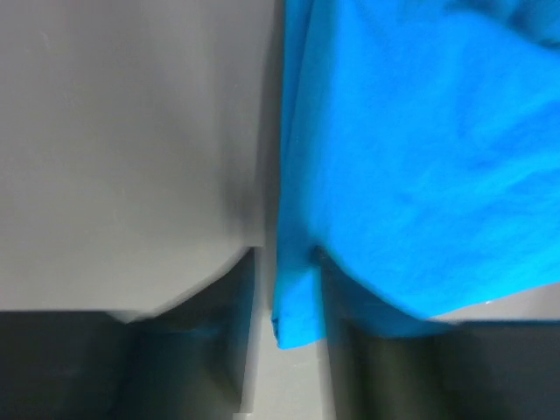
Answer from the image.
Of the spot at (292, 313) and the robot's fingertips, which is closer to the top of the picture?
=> the robot's fingertips
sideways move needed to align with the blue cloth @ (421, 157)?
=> right: 62 mm
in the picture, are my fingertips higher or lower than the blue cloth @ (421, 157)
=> lower
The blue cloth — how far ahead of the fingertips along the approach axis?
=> 40 mm
